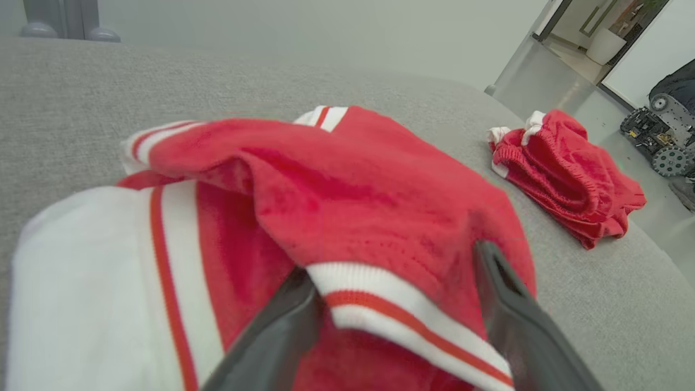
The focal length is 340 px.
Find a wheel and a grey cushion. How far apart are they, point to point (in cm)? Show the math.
Wheel: pixel (672, 161), depth ≈ 222.9 cm
Grey cushion: pixel (44, 99), depth ≈ 16.8 cm
Offset in the image plane ≈ 209.7 cm
Depth offset = 222.9 − 16.8 = 206.1 cm
Straight-line distance = √(offset in the image plane² + depth offset²) = √(209.7² + 206.1²) = 294.0 cm
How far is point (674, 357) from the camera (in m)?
0.28
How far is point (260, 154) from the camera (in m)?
0.09
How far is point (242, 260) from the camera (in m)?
0.10
